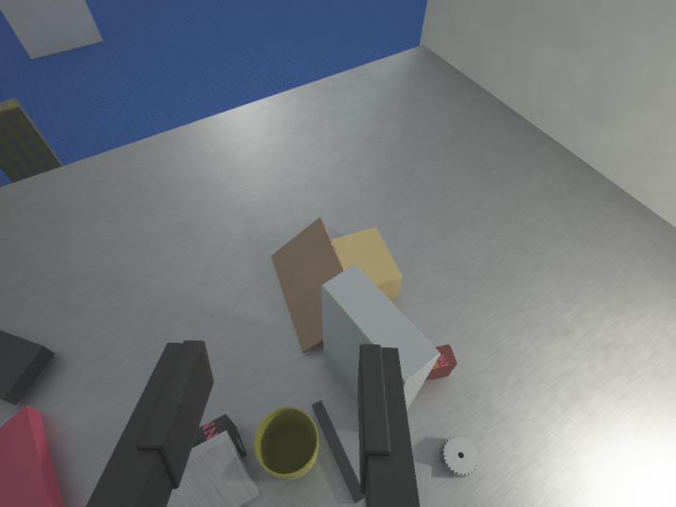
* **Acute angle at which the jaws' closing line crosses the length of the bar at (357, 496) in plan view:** 62°
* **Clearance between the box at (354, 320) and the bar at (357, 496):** 2.9cm
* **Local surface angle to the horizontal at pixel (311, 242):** 37°
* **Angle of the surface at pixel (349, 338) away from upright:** 0°
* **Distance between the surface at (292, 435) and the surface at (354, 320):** 17.7cm
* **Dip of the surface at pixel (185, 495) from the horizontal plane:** 60°
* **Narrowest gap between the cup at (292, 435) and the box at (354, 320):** 5.3cm
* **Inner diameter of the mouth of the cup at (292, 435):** 5.2cm
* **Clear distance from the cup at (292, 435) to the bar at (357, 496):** 1.1cm
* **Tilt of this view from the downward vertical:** 35°
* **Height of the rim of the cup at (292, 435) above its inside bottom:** 5.7cm
